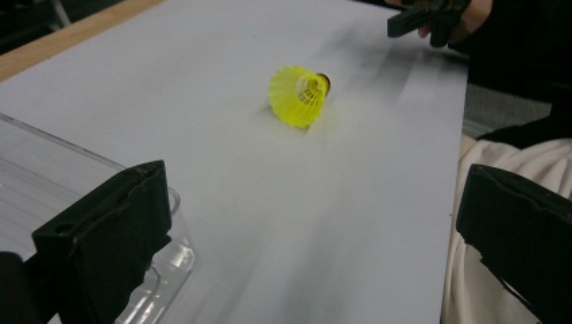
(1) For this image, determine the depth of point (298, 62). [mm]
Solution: 408
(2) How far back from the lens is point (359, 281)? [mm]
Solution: 216
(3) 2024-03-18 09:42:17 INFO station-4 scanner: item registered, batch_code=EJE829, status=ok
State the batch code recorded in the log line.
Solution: The batch code recorded is EJE829.
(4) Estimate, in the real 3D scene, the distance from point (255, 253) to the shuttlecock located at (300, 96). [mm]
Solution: 188
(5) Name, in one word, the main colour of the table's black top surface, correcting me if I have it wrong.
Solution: White
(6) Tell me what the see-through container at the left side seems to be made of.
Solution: Clear plastic
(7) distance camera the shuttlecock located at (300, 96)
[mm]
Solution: 337
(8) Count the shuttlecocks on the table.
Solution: Just one
